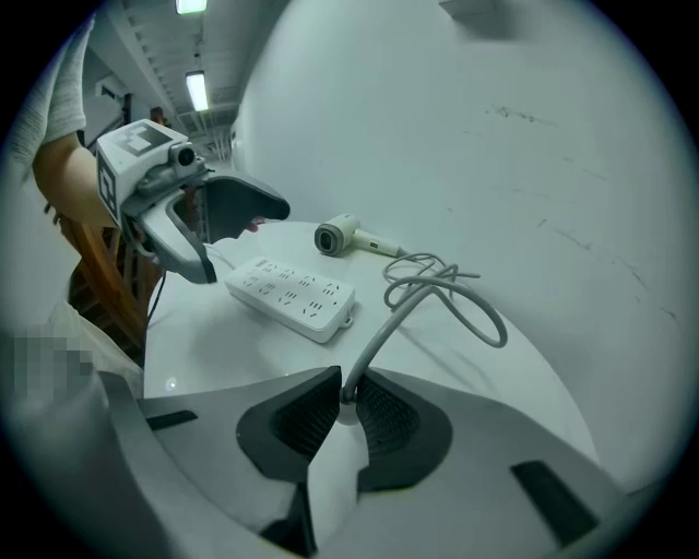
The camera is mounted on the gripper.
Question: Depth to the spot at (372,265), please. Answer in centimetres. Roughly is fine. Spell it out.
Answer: thirty-four centimetres

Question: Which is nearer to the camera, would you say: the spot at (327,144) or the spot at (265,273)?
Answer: the spot at (265,273)

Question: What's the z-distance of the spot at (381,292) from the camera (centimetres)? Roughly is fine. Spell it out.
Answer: twenty-seven centimetres

